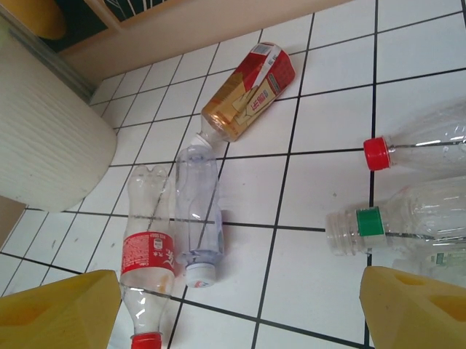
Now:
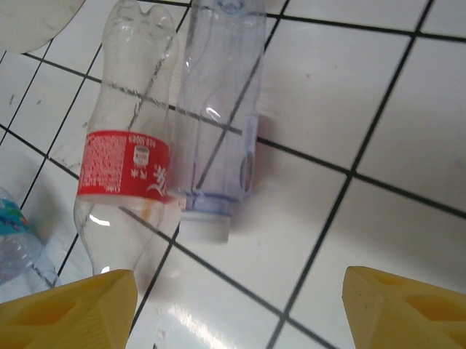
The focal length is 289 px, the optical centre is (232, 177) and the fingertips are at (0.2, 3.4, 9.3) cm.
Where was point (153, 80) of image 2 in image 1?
[157, 205]
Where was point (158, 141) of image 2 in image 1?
[166, 235]
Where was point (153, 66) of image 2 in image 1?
[157, 198]
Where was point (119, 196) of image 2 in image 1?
[148, 268]
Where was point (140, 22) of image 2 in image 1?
[147, 176]
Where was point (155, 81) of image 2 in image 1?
[159, 206]
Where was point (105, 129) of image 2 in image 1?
[135, 233]
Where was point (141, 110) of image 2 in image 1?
[153, 223]
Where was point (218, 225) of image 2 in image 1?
[209, 269]
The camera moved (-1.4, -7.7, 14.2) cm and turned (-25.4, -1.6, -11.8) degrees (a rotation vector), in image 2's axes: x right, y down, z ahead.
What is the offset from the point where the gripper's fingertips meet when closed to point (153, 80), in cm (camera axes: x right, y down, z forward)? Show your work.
Same point in image 1: (157, 205)
Lens distortion: small, but the point shifts too little to triangulate reliably
Estimated depth ≈ 23.7 cm
Right of the camera = (x - centre x) × depth / focal length = (153 - 232) × 23.7 / 289 = -6.5 cm
Down from the camera = (y - centre y) × depth / focal length = (80 - 177) × 23.7 / 289 = -8.0 cm
Offset = (right, down, depth) - fingertips = (-6.5, -8.0, 23.7) - (0.2, 3.4, 9.3) = (-6.7, -11.4, 14.4) cm
Between the fingers? no
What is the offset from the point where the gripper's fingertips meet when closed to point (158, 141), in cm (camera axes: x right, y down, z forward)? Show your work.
Same point in image 1: (166, 235)
Lens distortion: small
Without the rotation = (166, 235) rotated by (25.4, 1.6, 11.8) degrees = (176, 91)
Parallax in y = 91 - 141 = -50 px
Pixels from centre = 91 - 177 = -86 px
Depth = (focal length × move down - pixels from centre × move ahead) / parallax = (289 × (-7.7) - (-86) × 14.2) / (-50) = (-2225.3 - (-1221.2)) / (-50) = -1004.1 / (-50) = 20.1 cm
Right of the camera = (x - centre x) × depth / focal length = (158 - 232) × 20.1 / 289 = -5.1 cm
Down from the camera = (y - centre y) × depth / focal length = (141 - 177) × 20.1 / 289 = -2.5 cm
Offset = (right, down, depth) - fingertips = (-5.1, -2.5, 20.1) - (0.2, 3.4, 9.3) = (-5.3, -5.9, 10.8) cm
Between the fingers? no
